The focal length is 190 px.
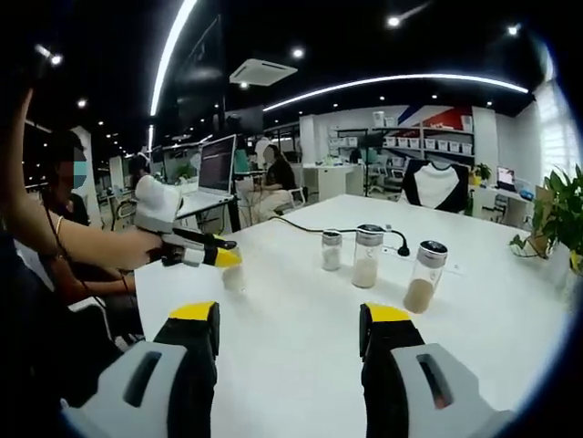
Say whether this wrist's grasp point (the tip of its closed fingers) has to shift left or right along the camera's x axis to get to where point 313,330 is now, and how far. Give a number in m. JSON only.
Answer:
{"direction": "right", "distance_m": 0.030}

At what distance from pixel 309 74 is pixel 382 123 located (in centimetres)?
233.5

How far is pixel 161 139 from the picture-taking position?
4.389 metres

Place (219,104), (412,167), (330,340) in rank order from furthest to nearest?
1. (412,167)
2. (219,104)
3. (330,340)

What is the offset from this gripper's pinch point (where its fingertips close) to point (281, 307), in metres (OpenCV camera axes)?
(-0.023, 0.110, 0.201)

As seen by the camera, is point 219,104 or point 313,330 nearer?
point 313,330

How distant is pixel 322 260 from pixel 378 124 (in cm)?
520.2

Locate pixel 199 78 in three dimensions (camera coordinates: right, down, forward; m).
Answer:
(-0.395, -0.624, 0.623)

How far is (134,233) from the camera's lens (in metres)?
0.210

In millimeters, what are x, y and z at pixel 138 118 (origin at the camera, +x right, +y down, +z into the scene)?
(-3890, -2601, 3313)

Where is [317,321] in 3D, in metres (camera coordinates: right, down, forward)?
(0.050, 0.175, 0.290)

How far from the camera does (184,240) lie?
25.4cm

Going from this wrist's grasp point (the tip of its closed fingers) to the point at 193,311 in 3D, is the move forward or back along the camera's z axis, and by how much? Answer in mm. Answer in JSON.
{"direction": "back", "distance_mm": 41}

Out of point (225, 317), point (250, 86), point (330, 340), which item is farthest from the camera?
point (250, 86)

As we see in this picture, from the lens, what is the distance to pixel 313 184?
4.015m

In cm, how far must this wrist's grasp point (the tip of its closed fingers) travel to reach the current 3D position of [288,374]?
16.9

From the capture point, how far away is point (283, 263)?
1.587ft

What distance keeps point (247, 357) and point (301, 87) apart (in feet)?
16.311

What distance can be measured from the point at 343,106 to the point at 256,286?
6074 millimetres

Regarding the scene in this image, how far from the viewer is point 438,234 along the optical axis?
53.8 cm

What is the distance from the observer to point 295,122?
20.157 feet

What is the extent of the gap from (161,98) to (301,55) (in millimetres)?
3044

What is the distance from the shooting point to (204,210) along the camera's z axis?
25.42 inches

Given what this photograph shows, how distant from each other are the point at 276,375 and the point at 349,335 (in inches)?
5.08

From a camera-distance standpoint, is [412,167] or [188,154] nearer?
[412,167]

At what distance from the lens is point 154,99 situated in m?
2.588
